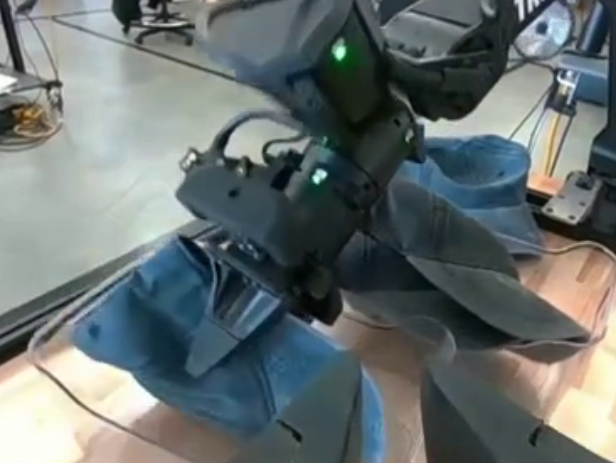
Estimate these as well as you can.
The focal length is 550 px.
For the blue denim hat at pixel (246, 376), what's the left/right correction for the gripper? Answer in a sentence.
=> Taken left-right from the claw, the blue denim hat at pixel (246, 376) is located 7.2cm left.
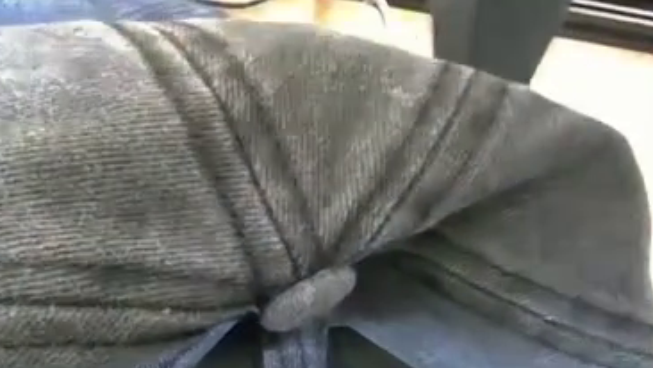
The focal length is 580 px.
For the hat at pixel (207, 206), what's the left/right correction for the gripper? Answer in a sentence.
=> Taken left-right from the claw, the hat at pixel (207, 206) is located 1.7cm left.
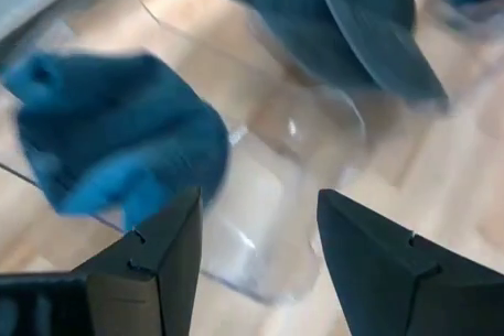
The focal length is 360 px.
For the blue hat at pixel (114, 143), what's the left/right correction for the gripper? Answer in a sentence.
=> Taken left-right from the claw, the blue hat at pixel (114, 143) is located 9.6cm left.
